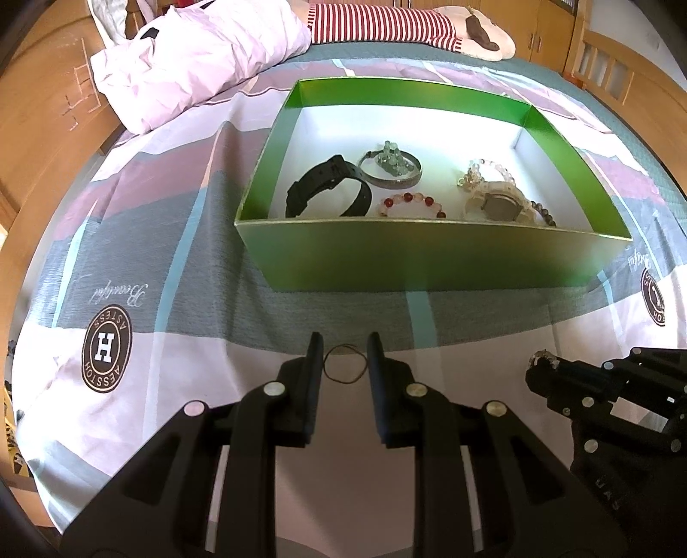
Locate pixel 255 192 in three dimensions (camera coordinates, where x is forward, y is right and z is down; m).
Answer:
(0.138, -0.049, -0.045)

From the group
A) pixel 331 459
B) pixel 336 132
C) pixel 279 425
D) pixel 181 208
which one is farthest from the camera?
pixel 336 132

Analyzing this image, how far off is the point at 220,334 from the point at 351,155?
0.674ft

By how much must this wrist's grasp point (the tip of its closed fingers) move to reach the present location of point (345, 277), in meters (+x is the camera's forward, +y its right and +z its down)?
(0.027, 0.001, -0.032)

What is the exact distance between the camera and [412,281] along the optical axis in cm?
16.1

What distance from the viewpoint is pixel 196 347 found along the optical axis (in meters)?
0.15

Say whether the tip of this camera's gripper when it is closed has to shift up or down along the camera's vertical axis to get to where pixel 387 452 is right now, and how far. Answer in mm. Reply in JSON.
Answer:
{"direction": "down", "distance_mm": 66}

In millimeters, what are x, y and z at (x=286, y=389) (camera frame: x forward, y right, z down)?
(77, -18, 37)

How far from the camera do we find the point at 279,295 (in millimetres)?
176

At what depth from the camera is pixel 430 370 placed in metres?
0.15

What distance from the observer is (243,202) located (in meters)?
0.12

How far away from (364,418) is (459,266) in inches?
4.08

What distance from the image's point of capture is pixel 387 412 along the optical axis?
2.90 inches

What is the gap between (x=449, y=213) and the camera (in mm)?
207

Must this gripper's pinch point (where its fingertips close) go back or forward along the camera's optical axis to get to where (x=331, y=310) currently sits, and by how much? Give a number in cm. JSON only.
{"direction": "forward", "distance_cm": 3.8}

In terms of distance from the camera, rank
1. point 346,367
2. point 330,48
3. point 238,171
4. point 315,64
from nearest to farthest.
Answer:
point 346,367
point 238,171
point 315,64
point 330,48

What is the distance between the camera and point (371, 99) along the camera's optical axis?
9.19 inches

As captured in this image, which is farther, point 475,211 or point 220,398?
point 475,211

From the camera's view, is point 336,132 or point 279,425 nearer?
point 279,425

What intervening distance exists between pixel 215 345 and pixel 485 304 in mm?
186

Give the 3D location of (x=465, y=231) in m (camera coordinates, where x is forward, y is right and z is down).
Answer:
(0.117, 0.059, -0.020)

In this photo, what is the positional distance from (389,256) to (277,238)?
5.9cm

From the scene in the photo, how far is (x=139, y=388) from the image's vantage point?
0.14 m

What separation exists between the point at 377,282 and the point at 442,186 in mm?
129

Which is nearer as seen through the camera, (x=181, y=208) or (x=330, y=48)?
(x=181, y=208)

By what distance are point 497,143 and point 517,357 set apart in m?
0.26

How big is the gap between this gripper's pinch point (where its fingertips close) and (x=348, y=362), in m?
0.03
